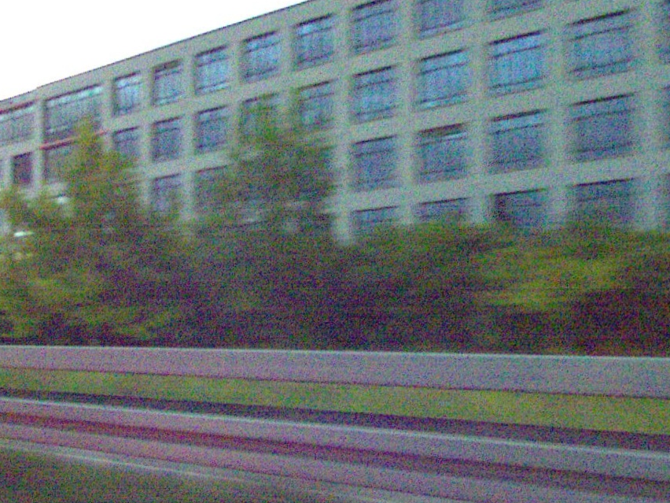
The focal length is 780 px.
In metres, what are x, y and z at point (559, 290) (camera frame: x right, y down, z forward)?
(6.34, 1.16, 24.39)

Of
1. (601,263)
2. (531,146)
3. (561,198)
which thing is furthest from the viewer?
(531,146)

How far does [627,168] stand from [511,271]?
957cm

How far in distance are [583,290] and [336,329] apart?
9206mm

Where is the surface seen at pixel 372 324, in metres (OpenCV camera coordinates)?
(1.32, 2.71, 30.53)

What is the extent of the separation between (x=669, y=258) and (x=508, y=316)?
4.88m

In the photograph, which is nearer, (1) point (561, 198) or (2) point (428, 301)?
(2) point (428, 301)

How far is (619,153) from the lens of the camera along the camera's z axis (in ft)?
141

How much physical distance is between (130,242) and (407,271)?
514 inches

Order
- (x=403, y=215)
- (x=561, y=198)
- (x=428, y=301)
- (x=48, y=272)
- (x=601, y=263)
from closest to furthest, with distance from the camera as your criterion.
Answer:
(x=601, y=263) → (x=428, y=301) → (x=48, y=272) → (x=561, y=198) → (x=403, y=215)

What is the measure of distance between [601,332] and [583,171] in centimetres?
1174

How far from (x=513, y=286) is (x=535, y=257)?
2.56 m

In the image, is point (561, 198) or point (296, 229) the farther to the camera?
point (561, 198)

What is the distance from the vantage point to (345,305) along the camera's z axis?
98.4 feet

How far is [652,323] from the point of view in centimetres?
2519

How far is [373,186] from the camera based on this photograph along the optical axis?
40664 millimetres

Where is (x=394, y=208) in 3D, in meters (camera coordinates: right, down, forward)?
(2.71, -1.99, 39.78)

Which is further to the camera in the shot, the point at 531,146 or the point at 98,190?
the point at 531,146

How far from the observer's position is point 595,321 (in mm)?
26212

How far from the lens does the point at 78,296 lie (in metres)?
29.4

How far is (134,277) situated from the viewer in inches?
1204

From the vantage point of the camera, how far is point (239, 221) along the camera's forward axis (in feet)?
89.5

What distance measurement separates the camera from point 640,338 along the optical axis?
83.3 feet
